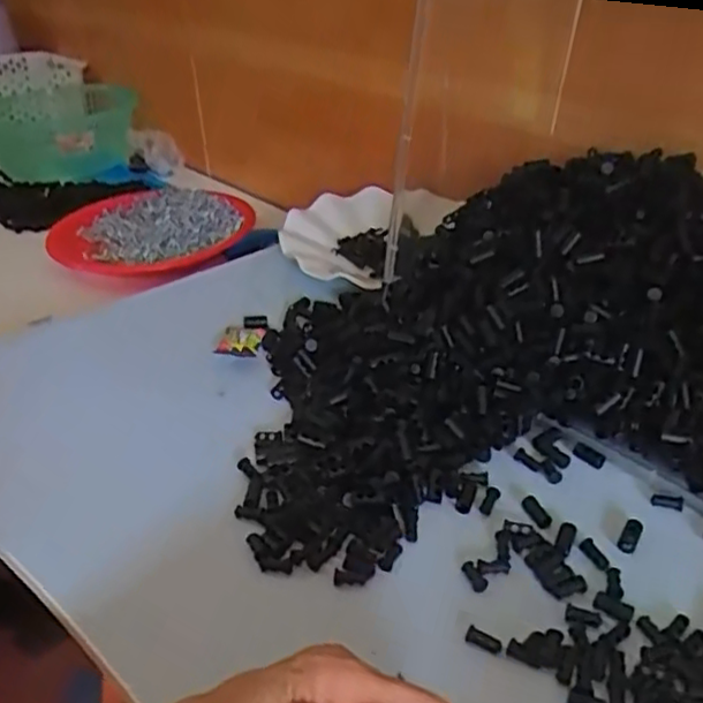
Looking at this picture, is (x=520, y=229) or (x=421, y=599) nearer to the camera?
(x=421, y=599)

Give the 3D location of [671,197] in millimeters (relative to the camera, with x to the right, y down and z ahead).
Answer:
(202, -97, 464)

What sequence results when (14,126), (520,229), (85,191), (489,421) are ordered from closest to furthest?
(489,421) → (520,229) → (85,191) → (14,126)

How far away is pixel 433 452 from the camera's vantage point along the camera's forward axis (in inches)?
16.95

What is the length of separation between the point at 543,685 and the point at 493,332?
22.9 cm

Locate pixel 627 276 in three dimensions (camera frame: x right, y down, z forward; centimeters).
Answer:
(17.8, -4.9, 47.4)

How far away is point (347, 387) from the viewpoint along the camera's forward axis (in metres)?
0.484

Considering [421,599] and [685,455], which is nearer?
[421,599]

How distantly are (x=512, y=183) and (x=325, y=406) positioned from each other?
0.228 m

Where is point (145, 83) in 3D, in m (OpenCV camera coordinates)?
(-0.319, -0.415, 1.147)

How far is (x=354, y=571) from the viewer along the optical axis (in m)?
0.375

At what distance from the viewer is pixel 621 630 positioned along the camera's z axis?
13.31 inches

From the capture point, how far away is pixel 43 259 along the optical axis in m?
0.846

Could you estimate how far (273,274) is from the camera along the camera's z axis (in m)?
0.632

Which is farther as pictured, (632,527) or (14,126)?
(14,126)

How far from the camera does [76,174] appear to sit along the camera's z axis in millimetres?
1052

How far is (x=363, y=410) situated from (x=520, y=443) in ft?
0.325

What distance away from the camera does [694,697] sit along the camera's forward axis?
308 mm

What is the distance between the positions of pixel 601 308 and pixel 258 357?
240 millimetres

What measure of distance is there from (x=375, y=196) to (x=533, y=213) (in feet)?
0.727

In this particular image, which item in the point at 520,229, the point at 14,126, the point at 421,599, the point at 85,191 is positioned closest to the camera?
the point at 421,599

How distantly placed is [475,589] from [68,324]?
0.497m

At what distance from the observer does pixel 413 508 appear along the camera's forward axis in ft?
1.323
